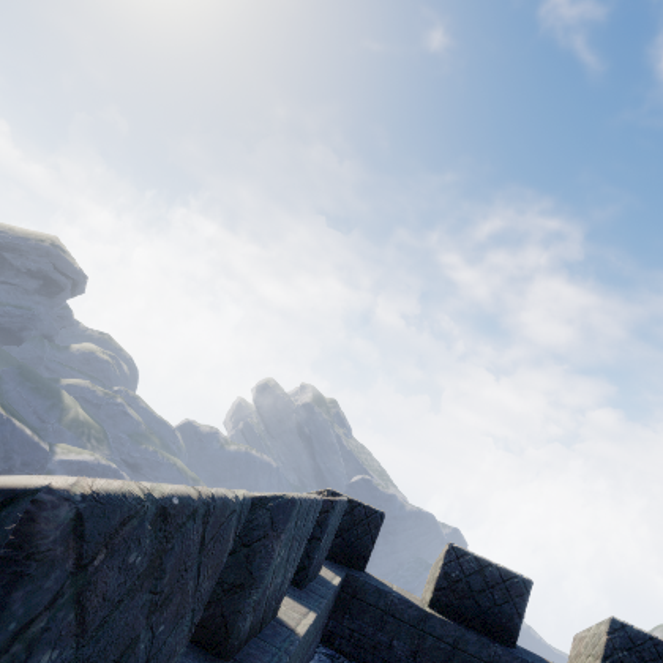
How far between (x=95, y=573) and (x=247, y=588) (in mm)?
2257

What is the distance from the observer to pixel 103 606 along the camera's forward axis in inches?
48.8

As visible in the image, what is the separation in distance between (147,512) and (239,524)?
2.94 feet

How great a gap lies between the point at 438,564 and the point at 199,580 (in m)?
7.33

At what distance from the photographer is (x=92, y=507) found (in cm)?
104

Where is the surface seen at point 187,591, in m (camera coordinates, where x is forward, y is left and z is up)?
(1.78, 0.48, -0.90)

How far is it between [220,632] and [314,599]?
2.52 m

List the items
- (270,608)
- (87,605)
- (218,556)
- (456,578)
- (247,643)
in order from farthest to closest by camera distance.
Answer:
(456,578), (270,608), (247,643), (218,556), (87,605)

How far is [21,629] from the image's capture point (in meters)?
0.97

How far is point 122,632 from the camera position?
1.40 m

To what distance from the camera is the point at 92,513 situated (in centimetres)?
104

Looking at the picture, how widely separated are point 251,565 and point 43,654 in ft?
7.43

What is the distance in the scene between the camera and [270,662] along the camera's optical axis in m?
3.32

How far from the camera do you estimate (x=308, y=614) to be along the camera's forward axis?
4704 mm

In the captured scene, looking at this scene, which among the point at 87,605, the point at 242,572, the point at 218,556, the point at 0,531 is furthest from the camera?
the point at 242,572

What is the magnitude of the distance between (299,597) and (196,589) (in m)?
3.71

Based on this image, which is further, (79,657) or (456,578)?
(456,578)

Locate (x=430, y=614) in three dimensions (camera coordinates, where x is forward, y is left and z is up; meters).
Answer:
(7.49, -1.47, -4.19)

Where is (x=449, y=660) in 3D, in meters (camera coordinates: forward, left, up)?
(7.28, -1.69, -4.72)

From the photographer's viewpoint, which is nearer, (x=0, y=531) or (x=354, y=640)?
(x=0, y=531)

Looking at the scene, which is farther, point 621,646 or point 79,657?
point 621,646

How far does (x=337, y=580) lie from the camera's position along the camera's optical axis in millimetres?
6817

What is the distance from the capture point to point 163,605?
1.62 meters
